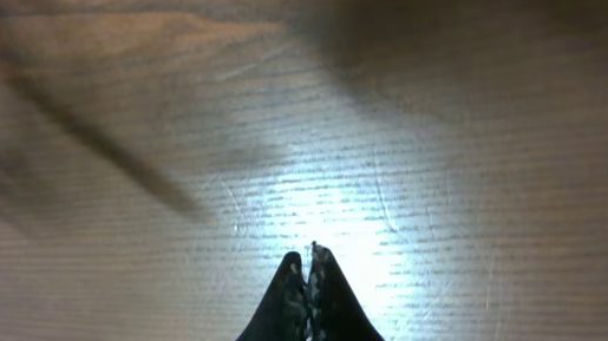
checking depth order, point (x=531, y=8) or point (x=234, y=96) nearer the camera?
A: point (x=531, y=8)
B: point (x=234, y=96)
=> A
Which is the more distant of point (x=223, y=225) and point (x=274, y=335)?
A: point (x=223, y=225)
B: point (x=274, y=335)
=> A
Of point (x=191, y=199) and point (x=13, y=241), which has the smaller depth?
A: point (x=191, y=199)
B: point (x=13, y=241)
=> A
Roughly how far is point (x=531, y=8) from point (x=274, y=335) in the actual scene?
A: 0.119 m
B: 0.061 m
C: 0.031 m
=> A
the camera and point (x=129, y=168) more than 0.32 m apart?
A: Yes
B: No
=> B
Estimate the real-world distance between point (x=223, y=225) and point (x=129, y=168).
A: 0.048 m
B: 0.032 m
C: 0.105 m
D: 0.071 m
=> A
